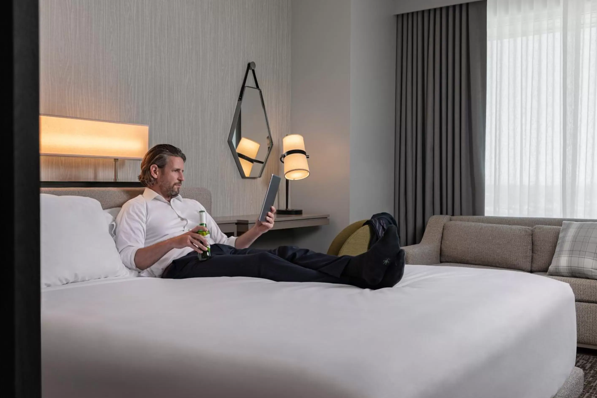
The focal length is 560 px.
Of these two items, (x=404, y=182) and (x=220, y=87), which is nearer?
(x=220, y=87)

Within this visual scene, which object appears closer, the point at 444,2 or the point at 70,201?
the point at 70,201

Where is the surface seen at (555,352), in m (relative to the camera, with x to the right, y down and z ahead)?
(0.96, 0.57, 2.11)

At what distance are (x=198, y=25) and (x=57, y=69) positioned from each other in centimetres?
124

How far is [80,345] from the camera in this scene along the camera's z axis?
1601 millimetres

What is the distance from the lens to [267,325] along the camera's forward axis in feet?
4.83

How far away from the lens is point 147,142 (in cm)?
333

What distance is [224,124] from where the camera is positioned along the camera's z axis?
4315mm

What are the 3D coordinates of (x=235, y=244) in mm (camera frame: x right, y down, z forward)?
(-350, 253, 3131)

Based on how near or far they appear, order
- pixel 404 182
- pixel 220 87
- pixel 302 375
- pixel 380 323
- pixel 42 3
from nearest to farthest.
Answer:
pixel 302 375, pixel 380 323, pixel 42 3, pixel 220 87, pixel 404 182

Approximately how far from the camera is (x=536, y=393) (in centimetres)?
191

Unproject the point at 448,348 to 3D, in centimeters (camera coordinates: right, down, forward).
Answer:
(37, 37, 140)

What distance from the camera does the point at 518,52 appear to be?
4.81m

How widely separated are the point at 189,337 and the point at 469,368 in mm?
711

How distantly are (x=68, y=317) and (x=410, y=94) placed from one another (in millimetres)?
4194

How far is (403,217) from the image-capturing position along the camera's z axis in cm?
530

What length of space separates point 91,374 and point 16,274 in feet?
4.48

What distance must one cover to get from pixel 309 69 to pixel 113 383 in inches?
154

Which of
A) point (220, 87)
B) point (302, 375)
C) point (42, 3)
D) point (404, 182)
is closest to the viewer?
point (302, 375)

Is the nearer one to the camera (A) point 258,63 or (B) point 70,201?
(B) point 70,201

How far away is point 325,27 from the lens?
4.87m

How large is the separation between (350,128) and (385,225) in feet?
5.19

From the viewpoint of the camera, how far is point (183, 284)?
226 centimetres
